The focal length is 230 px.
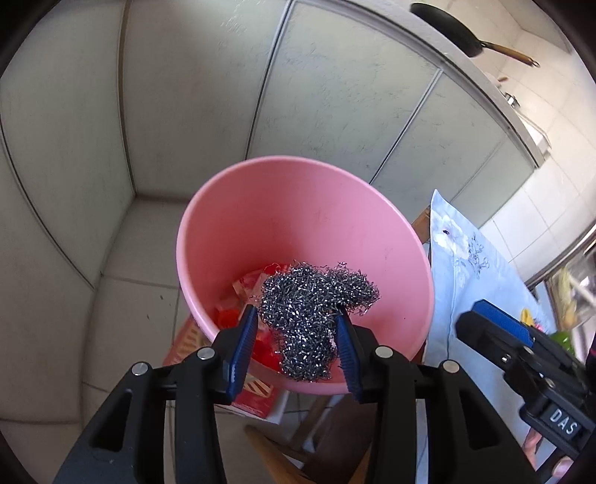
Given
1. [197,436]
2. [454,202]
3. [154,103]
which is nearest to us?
[197,436]

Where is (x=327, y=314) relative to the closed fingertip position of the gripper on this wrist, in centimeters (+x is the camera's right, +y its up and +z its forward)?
(1.4, 0.6, -2.9)

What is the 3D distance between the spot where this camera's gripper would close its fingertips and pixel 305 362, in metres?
0.033

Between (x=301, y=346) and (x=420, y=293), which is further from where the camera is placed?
(x=420, y=293)

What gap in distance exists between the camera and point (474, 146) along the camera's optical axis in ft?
1.745

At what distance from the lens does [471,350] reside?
171mm

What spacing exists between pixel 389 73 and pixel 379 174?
329 millimetres

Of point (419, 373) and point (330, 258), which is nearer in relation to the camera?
point (419, 373)

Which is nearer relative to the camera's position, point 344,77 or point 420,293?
point 420,293

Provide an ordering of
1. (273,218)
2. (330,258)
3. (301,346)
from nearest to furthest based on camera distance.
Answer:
(301,346) < (273,218) < (330,258)

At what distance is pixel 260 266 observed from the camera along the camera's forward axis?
1.083ft

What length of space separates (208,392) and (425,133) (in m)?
0.730

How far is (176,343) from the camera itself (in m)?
0.285

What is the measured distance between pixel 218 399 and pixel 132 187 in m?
0.808

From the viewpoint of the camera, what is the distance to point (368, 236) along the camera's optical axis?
259 millimetres

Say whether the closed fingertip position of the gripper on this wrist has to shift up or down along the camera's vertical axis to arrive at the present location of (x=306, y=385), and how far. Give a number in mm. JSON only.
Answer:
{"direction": "down", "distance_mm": 38}

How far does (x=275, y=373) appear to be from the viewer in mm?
110

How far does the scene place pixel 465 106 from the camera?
42.2 cm

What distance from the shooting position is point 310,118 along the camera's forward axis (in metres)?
0.505

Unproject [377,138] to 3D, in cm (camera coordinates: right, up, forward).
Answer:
(22.4, 31.8, 55.2)

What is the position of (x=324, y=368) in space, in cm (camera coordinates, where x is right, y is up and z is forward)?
(1.4, -5.9, 10.6)

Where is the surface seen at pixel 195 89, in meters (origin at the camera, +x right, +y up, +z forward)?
(-0.241, 0.388, 0.401)

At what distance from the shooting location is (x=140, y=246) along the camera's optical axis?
1.892ft

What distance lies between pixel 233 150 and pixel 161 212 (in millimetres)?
327

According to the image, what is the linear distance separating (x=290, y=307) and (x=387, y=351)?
1.94 inches

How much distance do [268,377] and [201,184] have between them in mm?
678

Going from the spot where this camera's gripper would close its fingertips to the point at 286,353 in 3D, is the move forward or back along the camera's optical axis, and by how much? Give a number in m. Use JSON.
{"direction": "back", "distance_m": 0.027}
